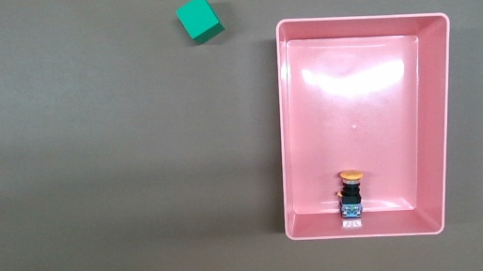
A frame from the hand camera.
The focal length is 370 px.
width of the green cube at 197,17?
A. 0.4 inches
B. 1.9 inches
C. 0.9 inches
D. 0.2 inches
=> B.
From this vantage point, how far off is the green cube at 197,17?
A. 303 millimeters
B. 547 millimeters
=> B.
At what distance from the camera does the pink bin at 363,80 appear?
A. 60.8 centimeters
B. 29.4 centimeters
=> A.
